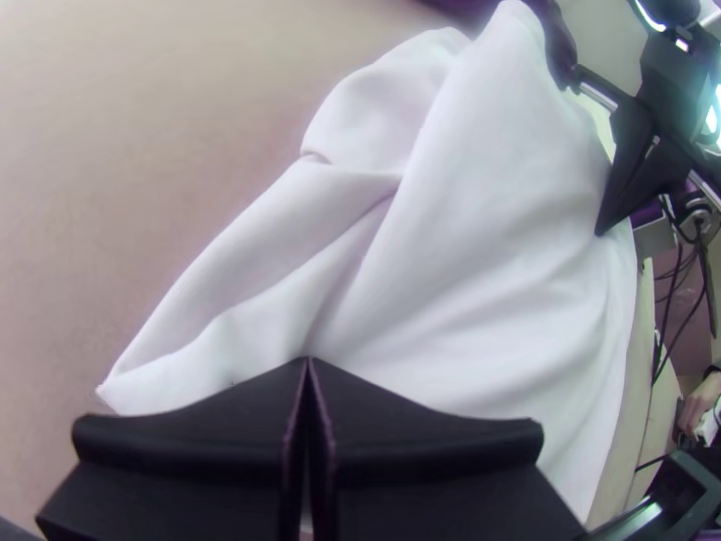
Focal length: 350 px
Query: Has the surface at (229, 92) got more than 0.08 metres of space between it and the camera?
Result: yep
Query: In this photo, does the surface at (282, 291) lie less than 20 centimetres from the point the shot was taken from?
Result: yep
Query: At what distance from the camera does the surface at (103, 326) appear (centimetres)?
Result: Estimated at 9.1 centimetres.
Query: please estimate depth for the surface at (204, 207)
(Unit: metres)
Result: The surface at (204, 207) sits about 0.117 metres away.
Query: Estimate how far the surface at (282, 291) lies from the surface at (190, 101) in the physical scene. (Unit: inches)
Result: They're about 3.8 inches apart.
